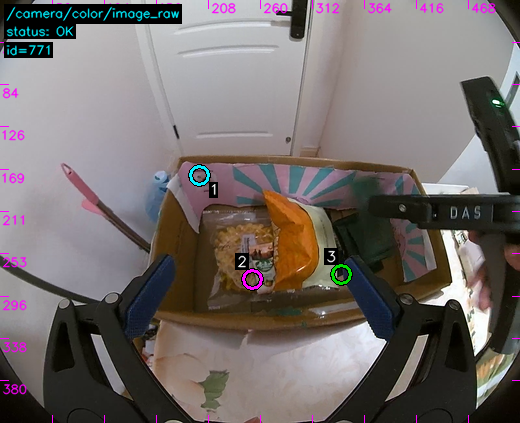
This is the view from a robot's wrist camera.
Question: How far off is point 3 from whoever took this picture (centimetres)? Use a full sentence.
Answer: The estimated depth of point 3 from the camera is 23.7 centimeters.

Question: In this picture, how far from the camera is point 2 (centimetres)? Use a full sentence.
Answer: Point 2 has a depth from the camera of 21.1 centimeters.

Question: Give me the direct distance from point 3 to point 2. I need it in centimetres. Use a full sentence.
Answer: The actual distance between point 3 and point 2 is close to 11.9 centimeters.

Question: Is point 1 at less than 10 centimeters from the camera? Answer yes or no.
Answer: no

